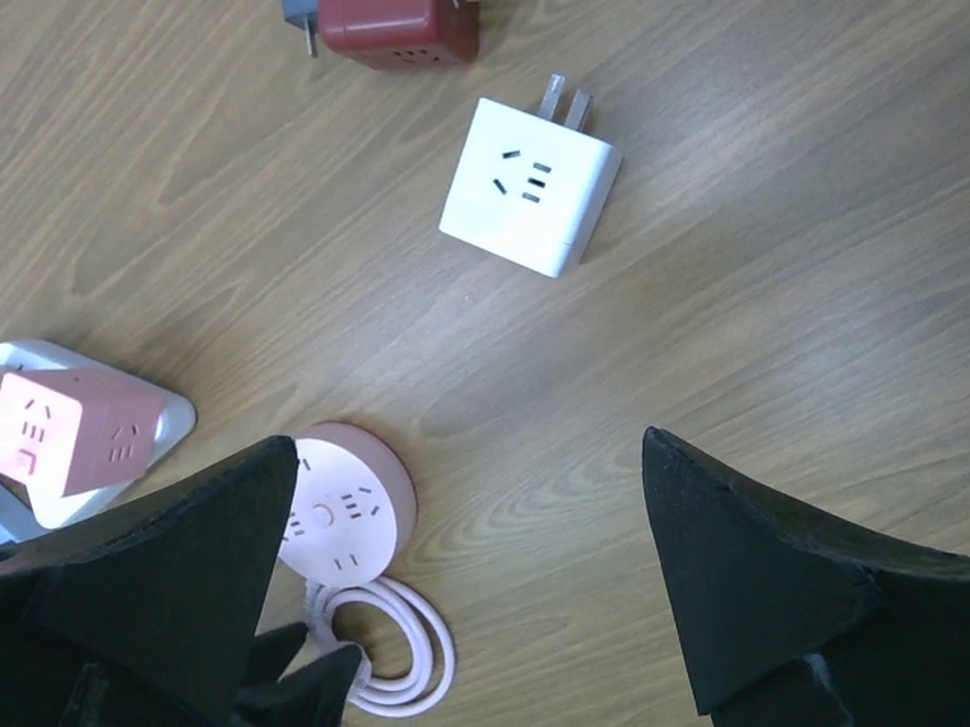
Seen from the camera, does reaching the round pink socket at pixel 340,508 from its right put the hand between the pink cube plug at pixel 68,432 and the round pink socket at pixel 340,508? No
If this photo were rotated a quarter turn counterclockwise, would the round pink socket at pixel 340,508 end up above or below the pink cube plug at pixel 68,432? Above
